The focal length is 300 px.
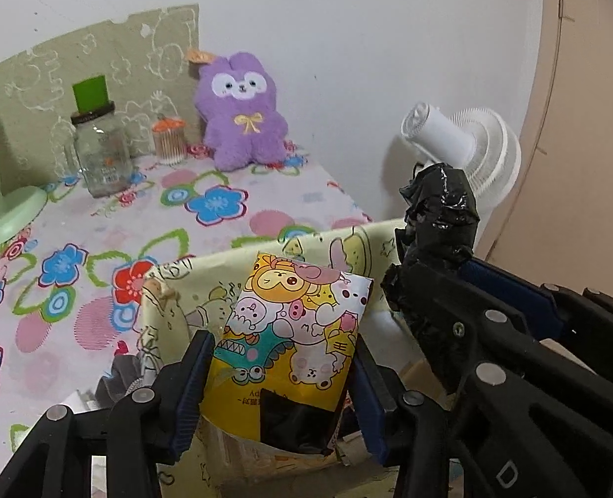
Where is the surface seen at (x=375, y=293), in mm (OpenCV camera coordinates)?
(56, 35, 237)

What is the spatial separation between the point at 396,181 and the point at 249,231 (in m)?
0.612

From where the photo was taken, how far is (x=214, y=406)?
0.085m

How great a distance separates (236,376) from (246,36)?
56.9 centimetres

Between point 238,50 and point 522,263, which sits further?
point 522,263

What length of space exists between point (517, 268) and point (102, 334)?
1.279 metres

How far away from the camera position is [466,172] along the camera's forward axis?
0.582 meters

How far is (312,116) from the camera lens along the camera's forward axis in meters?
0.612

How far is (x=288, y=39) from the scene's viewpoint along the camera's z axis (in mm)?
483

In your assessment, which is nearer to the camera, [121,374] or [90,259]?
[121,374]

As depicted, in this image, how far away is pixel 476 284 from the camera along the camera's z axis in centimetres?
11.0

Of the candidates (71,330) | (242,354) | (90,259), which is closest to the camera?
(242,354)

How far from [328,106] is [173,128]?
13.19 inches

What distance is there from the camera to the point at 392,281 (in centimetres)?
14.1

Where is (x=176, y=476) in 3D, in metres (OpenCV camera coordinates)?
(-0.047, 0.087, 0.084)

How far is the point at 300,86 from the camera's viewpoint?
0.558m

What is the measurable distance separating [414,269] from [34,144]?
65.4cm

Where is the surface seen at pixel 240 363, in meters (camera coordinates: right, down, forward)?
(-0.021, 0.038, 0.094)

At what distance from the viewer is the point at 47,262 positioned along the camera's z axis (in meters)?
0.281

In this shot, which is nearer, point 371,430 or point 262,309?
point 371,430

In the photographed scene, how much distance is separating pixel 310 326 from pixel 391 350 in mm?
155

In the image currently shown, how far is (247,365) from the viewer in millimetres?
94

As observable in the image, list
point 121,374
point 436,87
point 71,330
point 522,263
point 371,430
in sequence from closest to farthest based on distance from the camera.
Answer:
point 371,430, point 121,374, point 71,330, point 436,87, point 522,263
